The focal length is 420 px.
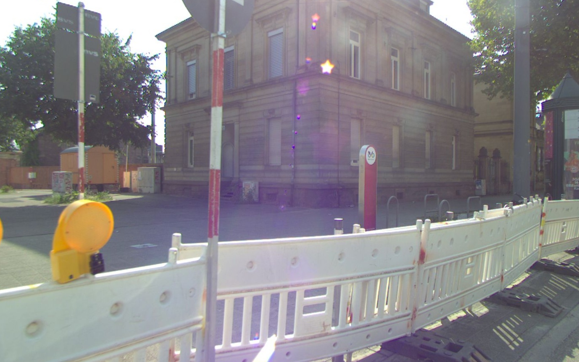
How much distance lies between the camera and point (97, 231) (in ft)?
33.4

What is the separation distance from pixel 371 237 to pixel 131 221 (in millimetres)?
7108

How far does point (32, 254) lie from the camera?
22.9ft

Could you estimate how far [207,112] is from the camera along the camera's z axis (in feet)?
74.1

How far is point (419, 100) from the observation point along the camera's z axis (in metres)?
22.5

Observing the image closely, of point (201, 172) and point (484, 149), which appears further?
point (484, 149)

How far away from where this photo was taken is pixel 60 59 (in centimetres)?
393

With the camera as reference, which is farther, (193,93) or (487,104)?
(487,104)

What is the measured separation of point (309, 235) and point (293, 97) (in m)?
9.55

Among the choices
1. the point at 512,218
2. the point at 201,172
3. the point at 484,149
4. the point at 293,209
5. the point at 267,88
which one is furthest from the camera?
the point at 484,149

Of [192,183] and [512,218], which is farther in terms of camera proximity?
[192,183]

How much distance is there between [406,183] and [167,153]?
563 inches

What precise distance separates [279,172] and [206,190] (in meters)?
5.76

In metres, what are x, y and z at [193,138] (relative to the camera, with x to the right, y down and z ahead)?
(-5.60, -2.39, 24.11)

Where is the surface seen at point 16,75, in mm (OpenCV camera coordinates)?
(-11329, -4183, 17107)

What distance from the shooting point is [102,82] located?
68.3 ft

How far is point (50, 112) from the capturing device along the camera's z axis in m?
17.9

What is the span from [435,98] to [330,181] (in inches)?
417

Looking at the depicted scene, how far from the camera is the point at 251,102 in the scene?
1993cm

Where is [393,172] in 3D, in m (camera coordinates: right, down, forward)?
(5.17, -0.43, 20.82)

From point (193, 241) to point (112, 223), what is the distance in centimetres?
454

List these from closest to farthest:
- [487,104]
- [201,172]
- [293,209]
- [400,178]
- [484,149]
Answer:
[293,209] < [400,178] < [201,172] < [484,149] < [487,104]

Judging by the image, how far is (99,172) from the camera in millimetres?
26283
